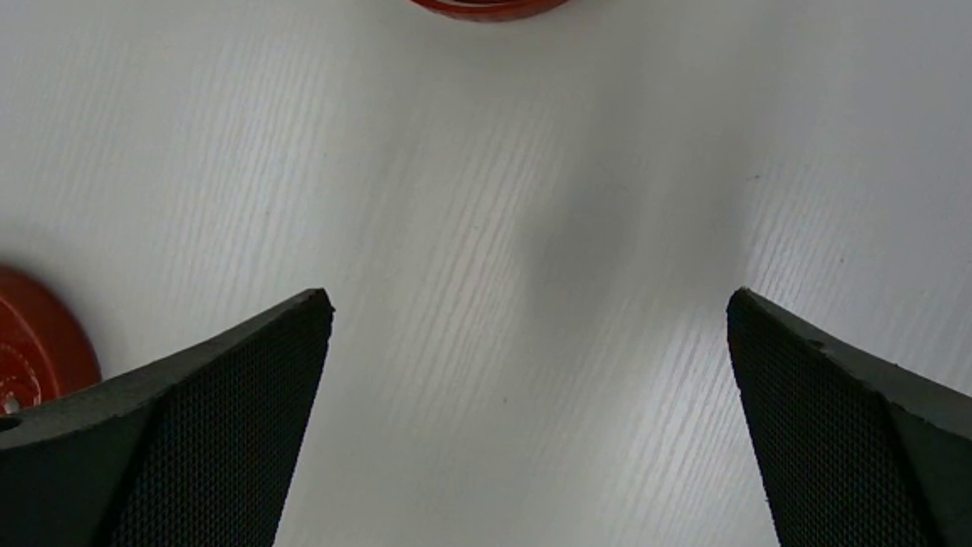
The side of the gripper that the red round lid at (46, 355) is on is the left.
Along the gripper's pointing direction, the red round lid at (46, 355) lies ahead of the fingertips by 0.04 m.
